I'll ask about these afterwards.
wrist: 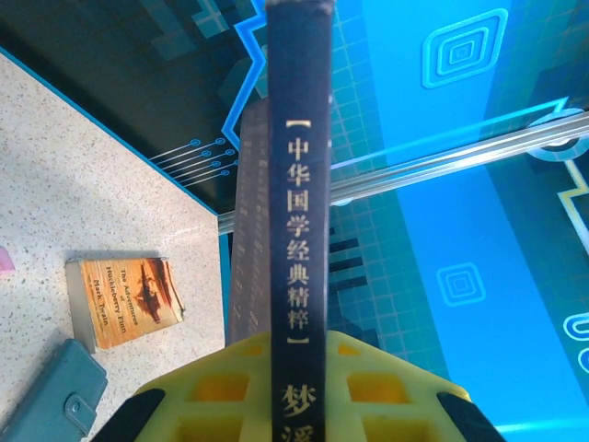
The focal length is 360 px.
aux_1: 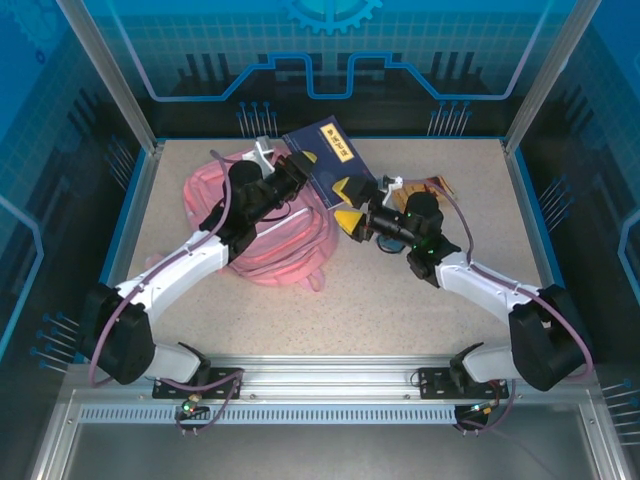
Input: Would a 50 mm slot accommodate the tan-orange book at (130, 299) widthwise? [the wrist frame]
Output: No.
